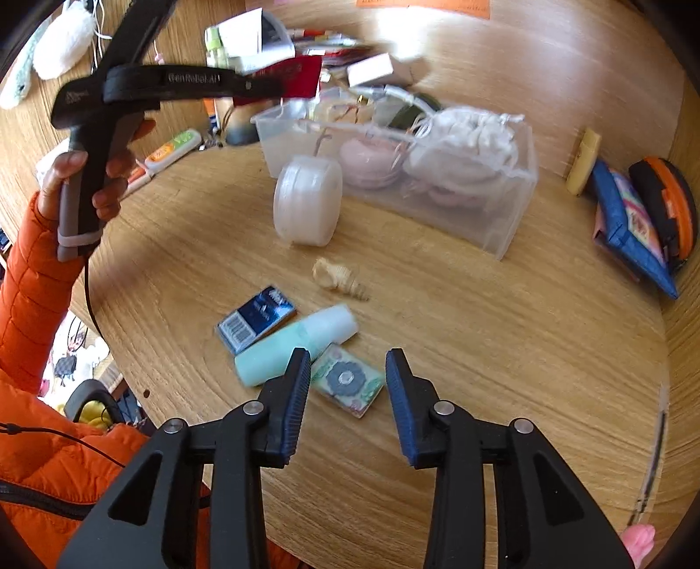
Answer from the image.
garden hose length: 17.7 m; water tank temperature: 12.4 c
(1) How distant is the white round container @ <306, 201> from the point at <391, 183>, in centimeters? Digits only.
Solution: 8.6
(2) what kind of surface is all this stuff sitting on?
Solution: a light brown wooden tabletop
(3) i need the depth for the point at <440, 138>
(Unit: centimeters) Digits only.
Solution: 15.4
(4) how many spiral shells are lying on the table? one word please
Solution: one
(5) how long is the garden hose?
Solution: 17.7 m
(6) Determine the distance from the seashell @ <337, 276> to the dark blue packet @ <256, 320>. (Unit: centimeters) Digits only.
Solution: 5.7
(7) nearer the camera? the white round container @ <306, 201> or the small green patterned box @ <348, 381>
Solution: small green patterned box
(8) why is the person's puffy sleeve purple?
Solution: the puffy sleeve is actually orange, not purple.
